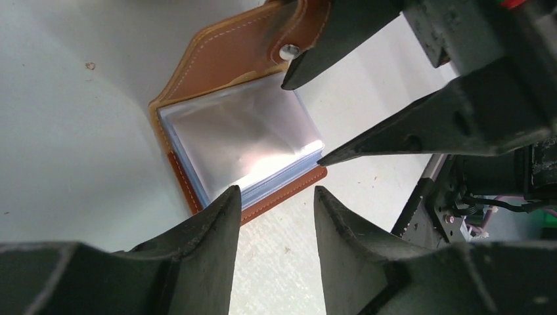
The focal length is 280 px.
| the card holder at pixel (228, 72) approach depth from the jaw tips | 4.6 centimeters |
| gripper lateral delta to the card holder | Left by 2.5 centimeters |
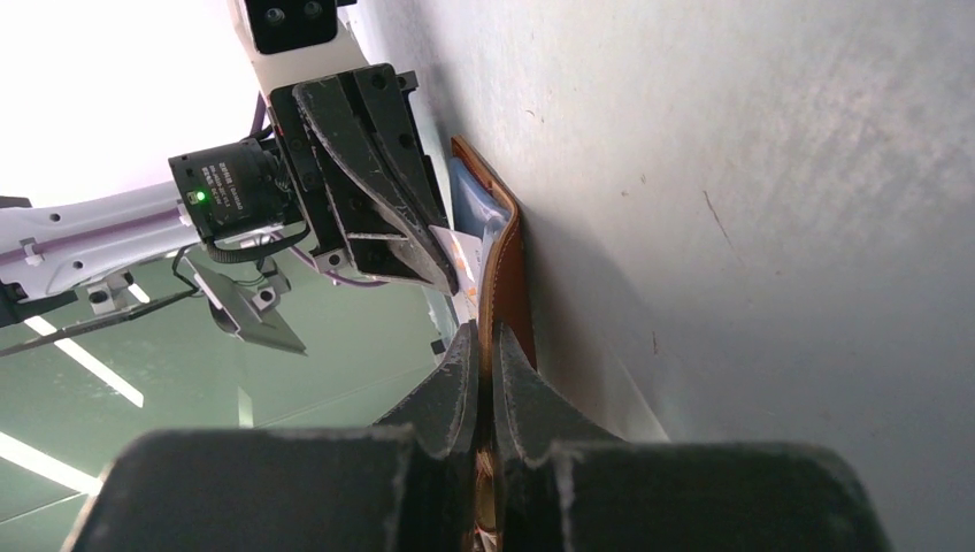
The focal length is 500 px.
| the white credit card approach depth from the jaw tips | 5.7 centimeters |
| gripper lateral delta to the white credit card | Left by 1.1 centimeters |
